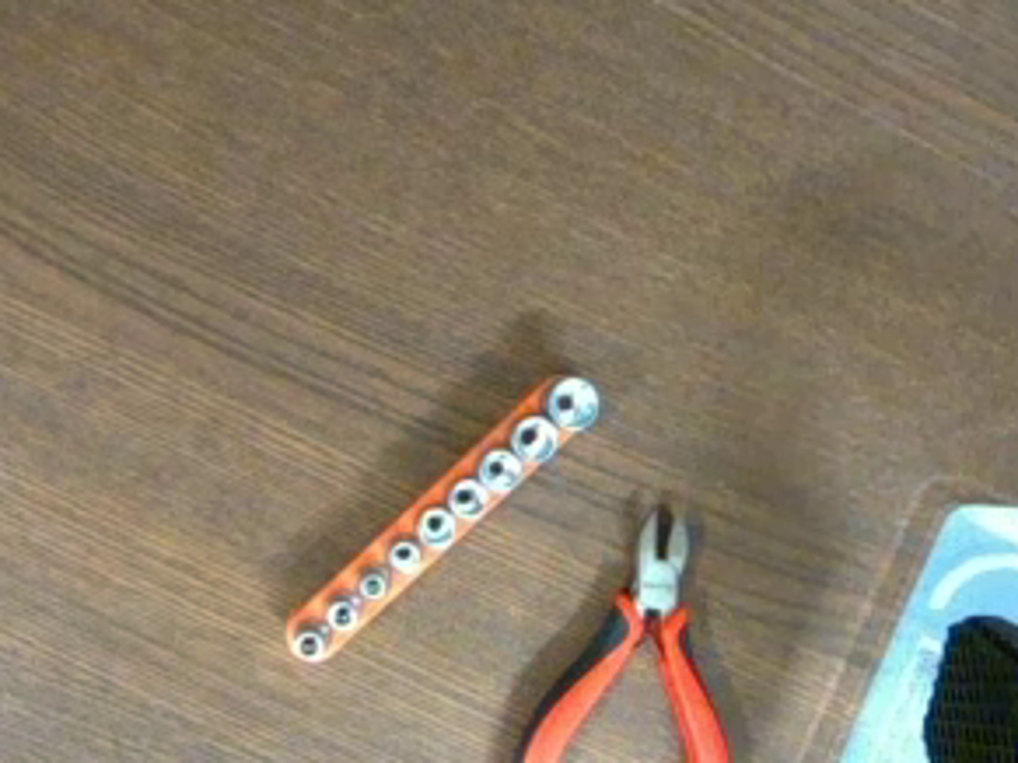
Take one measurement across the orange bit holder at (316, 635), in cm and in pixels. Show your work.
True size ≈ 12.2 cm
Opposite edges: (295, 650), (589, 381)
Size in pixels = √((589 - 295)² + (650 - 381)²) = 398 px
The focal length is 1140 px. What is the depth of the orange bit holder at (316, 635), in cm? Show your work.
Distance = focal length × true size / size in pixels = 1140 × 12.2 / 398 = 34.9 cm
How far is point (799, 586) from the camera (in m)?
0.370
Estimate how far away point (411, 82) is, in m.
0.376
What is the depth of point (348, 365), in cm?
36.4
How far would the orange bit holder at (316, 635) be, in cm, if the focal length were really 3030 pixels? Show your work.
Distance = focal length × true size / size in pixels = 3030 × 12.2 / 398 = 92.9 cm
